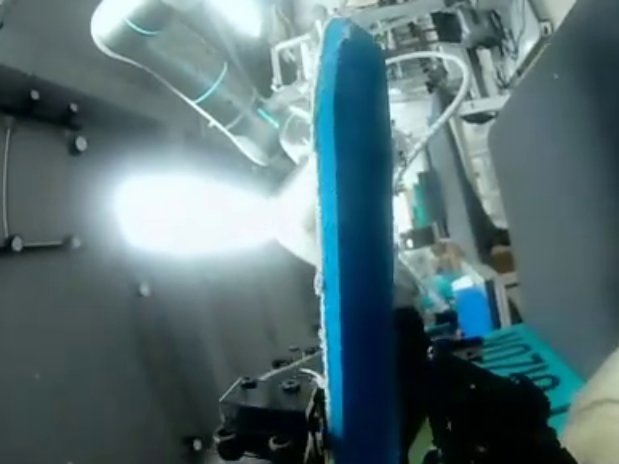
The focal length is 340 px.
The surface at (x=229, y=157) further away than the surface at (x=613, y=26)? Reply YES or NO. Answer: YES.
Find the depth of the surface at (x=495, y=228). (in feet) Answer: 3.6 feet.
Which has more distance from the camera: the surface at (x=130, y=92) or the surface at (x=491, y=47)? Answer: The surface at (x=130, y=92).
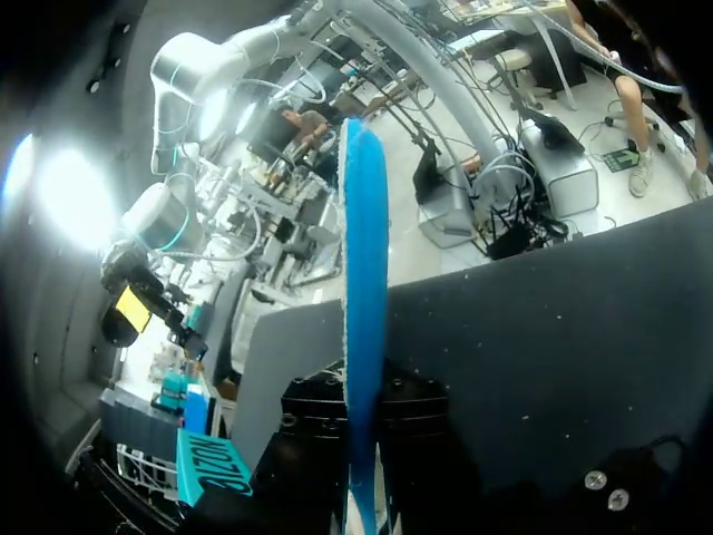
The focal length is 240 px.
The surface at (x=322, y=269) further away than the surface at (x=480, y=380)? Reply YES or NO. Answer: YES.
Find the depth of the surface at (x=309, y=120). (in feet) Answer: 6.3 feet.
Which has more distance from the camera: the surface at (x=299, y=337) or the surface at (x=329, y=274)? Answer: The surface at (x=329, y=274).
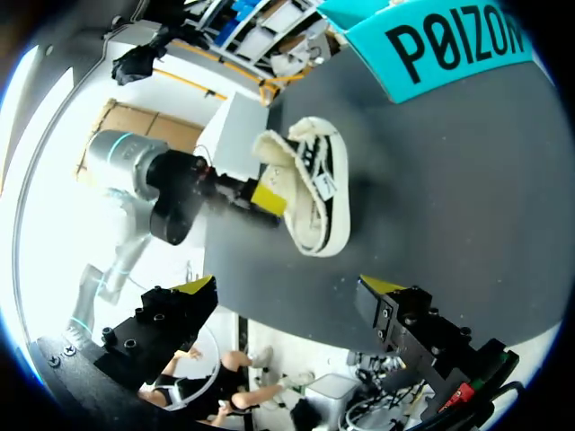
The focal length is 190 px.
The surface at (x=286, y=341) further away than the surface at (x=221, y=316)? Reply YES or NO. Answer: NO.
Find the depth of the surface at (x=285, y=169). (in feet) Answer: 1.0 feet.
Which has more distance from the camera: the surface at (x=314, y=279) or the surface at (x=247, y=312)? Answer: The surface at (x=247, y=312).
